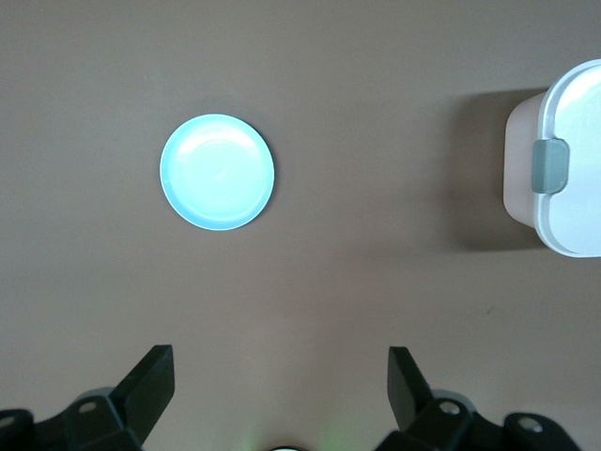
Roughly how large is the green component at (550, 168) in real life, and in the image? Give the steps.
Real size ~ 6.4 cm
Edges: (550, 139), (550, 193)
Size in the image = 193 - 139 = 54 px
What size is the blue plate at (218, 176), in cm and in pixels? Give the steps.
Real size ~ 18.3 cm
Edges: (216, 115), (216, 229)
Size in the image = 229 - 115 = 114 px
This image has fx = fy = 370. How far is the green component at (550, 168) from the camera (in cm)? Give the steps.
Depth = focal length * real size / size in the image = 370 * 6.4 / 54 = 43.9 cm
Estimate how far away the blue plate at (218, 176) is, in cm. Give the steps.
Depth = focal length * real size / size in the image = 370 * 18.3 / 114 = 59.4 cm
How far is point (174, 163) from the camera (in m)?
0.587
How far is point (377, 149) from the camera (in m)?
0.584
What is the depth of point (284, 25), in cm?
55.0
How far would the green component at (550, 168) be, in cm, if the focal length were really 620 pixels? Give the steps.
Depth = focal length * real size / size in the image = 620 * 6.4 / 54 = 73.5 cm
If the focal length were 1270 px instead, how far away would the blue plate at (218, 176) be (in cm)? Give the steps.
Depth = focal length * real size / size in the image = 1270 * 18.3 / 114 = 203.9 cm
